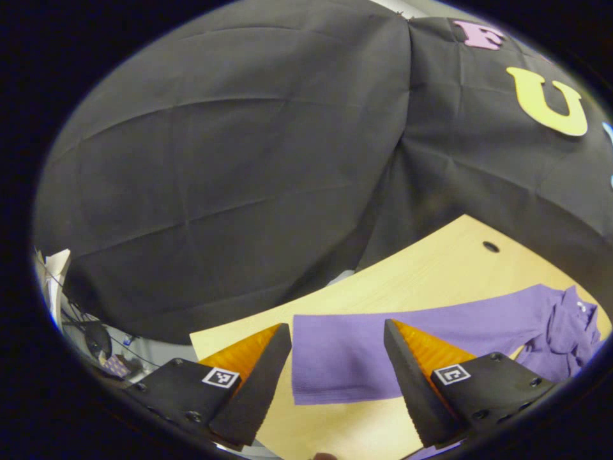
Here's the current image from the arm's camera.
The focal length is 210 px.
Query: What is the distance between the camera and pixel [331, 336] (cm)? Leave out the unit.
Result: 20.9
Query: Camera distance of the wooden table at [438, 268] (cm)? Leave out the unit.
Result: 31.1
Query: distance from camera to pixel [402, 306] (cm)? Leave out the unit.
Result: 24.5
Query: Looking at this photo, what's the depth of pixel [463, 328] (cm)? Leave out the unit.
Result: 18.9
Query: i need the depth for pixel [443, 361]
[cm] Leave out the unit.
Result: 6.5
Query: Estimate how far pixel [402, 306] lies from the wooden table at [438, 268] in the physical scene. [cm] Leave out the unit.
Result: 13.3
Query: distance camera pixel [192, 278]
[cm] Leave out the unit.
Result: 64.3
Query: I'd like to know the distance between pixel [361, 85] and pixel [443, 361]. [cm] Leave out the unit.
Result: 96.4
